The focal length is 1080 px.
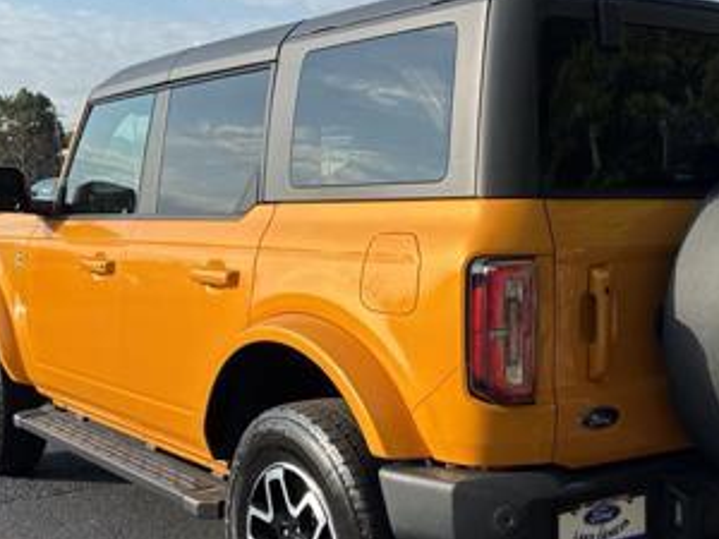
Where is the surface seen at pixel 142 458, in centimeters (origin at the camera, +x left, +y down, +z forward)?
(86, 75, 432)

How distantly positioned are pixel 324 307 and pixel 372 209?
1.08ft

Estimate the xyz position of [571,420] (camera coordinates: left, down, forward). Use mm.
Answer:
(-563, 400, 2817)

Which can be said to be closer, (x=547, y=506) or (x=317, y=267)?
(x=547, y=506)

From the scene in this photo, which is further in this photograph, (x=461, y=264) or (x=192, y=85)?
(x=192, y=85)

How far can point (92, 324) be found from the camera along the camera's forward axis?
15.4 ft

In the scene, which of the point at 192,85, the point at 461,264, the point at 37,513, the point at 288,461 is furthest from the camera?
the point at 37,513

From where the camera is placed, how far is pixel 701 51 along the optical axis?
3247 millimetres

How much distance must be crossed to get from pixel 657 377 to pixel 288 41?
170cm

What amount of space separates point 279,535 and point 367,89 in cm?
141

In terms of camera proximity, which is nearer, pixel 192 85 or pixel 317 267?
pixel 317 267

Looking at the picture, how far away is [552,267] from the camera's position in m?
2.76

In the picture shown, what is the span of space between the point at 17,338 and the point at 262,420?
260 cm

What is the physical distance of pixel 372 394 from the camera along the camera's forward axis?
9.65 feet

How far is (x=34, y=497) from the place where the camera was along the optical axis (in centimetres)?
543

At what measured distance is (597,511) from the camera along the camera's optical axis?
9.28 ft

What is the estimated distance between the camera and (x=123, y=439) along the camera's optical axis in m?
4.68

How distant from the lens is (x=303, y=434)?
311 centimetres

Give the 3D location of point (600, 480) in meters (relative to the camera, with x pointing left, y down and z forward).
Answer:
(-0.64, 0.56, 2.82)

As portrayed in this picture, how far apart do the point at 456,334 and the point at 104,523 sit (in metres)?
2.83

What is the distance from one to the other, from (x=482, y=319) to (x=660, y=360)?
61cm

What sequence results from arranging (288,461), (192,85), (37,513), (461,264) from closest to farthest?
1. (461,264)
2. (288,461)
3. (192,85)
4. (37,513)

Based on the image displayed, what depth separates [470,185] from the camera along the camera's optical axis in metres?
2.82
